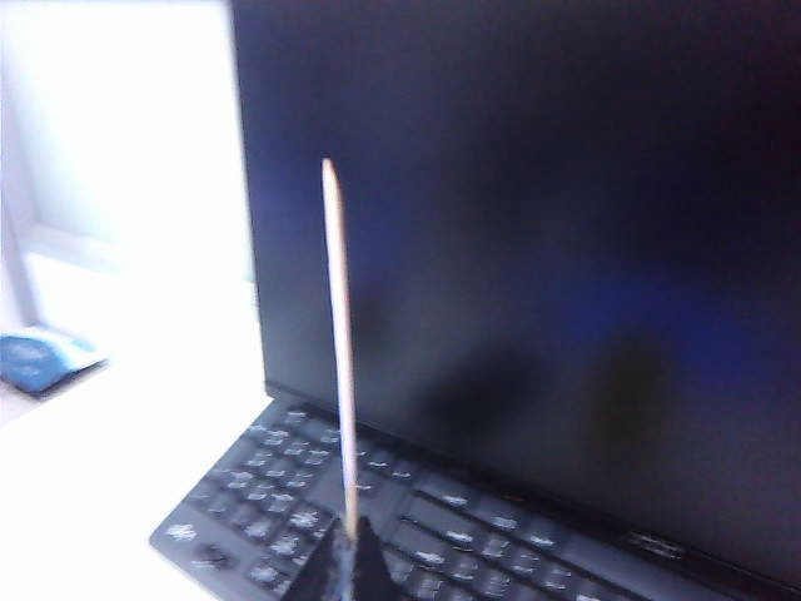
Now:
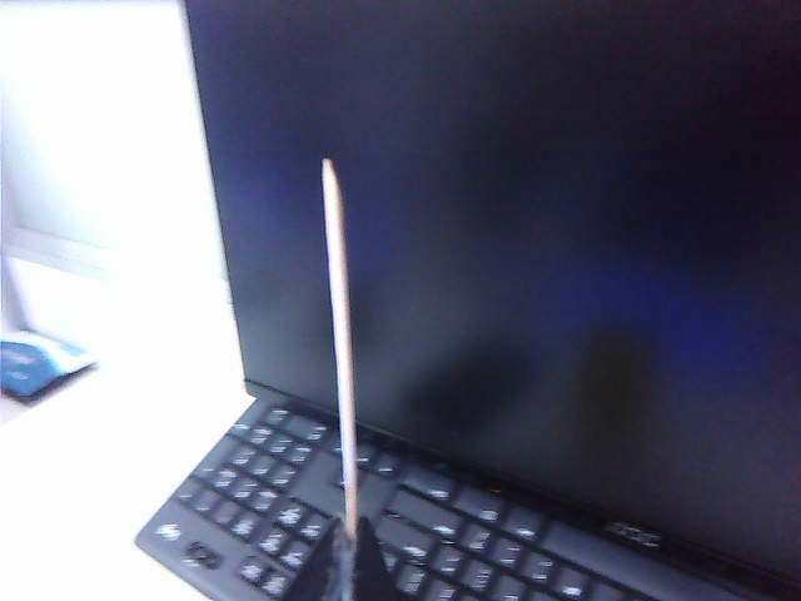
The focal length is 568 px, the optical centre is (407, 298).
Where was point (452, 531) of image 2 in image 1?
[470, 539]
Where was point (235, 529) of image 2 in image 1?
[249, 530]
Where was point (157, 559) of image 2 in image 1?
[168, 559]
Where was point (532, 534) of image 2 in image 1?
[552, 543]
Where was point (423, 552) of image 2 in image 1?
[442, 559]
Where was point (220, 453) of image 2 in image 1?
[236, 455]
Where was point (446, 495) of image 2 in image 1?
[465, 502]
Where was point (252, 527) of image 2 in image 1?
[266, 530]
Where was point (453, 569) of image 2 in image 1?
[472, 577]
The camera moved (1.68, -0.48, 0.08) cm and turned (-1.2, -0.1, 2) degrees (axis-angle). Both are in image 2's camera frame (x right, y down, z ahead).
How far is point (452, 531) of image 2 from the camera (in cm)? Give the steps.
Same point in image 1: (470, 539)
Lens distortion: small
With the camera's turn undone = (470, 539) rotated by (1.2, 0.1, -2) degrees = (479, 523)
Parallax in x = 479 - 452 = 27 px
Pixels from centre = 479 - 407 = 72 px
Depth = (focal length * move right - pixels from centre * move ahead) / parallax = (568 * 1.68 - 72 * 0.08) / 27 = (954.24 - 5.76) / 27 = 948.48 / 27 = 35.1 cm
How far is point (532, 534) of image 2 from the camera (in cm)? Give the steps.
Same point in image 1: (552, 543)
Lens distortion: small
With the camera's turn undone = (552, 543) rotated by (1.2, 0.1, -2) degrees = (560, 524)
Parallax in x = 560 - 532 = 28 px
Pixels from centre = 560 - 407 = 153 px
Depth = (focal length * move right - pixels from centre * move ahead) / parallax = (568 * 1.68 - 153 * 0.08) / 28 = (954.24 - 12.24) / 28 = 942 / 28 = 33.6 cm
